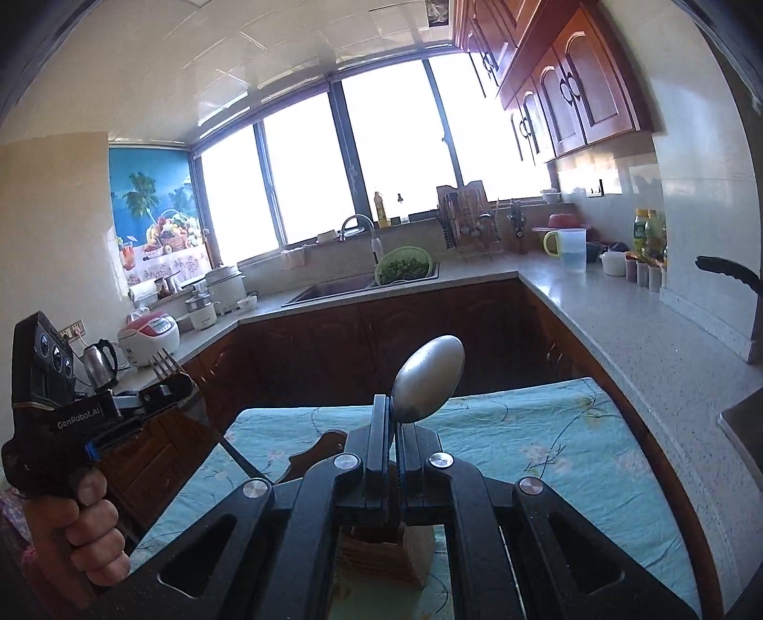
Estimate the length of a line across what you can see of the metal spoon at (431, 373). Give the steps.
Actual size: about 3.8 cm
Endpoints: (393, 418), (460, 342)
Apparent size = sqrt((460 - 393)^2 + (418 - 342)^2) = 101 px
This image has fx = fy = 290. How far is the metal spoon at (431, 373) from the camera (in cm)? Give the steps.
Depth = focal length * actual size / apparent size = 290 * 3.8 / 101 = 10.9 cm
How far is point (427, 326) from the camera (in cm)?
129.4
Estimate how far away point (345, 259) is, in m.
1.794
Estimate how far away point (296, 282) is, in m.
1.908
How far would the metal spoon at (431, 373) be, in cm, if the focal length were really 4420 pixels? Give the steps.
Depth = focal length * actual size / apparent size = 4420 * 3.8 / 101 = 166.3 cm
